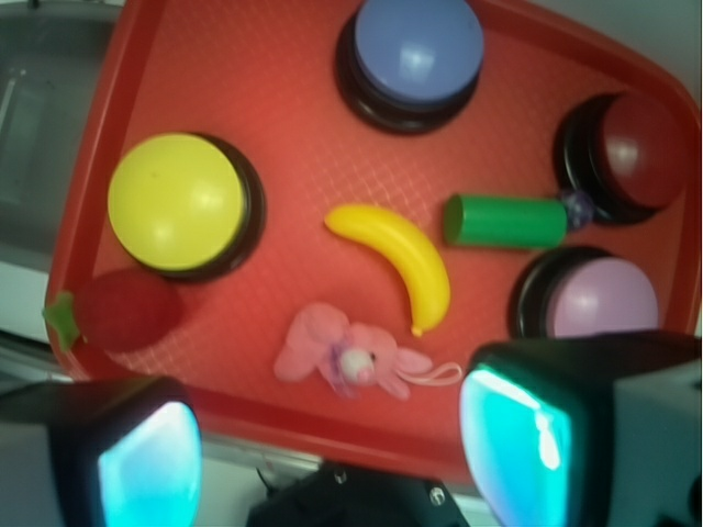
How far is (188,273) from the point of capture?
0.632 ft

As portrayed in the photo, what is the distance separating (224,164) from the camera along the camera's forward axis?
181 millimetres

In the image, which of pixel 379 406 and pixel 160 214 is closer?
pixel 160 214

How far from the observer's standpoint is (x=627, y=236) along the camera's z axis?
229 mm

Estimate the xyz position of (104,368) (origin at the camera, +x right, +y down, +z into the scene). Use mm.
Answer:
(-137, 59, 209)

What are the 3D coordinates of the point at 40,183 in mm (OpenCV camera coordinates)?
(-203, -59, 234)

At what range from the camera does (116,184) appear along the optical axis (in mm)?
179

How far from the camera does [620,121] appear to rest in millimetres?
191

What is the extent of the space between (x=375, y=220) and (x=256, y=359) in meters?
0.109

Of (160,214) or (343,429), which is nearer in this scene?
(160,214)

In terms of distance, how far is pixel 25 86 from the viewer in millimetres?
233

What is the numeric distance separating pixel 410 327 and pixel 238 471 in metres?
0.141

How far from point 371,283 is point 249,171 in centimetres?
9.5

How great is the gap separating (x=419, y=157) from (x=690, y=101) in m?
0.200

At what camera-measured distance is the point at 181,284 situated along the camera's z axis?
213mm

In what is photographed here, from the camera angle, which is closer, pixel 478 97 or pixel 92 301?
pixel 92 301

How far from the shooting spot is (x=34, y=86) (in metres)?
0.232

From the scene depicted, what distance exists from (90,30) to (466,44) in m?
0.238

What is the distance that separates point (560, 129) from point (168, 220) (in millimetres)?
240

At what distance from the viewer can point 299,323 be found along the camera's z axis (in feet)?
0.635

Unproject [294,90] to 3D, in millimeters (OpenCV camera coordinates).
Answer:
(-23, -106, 213)
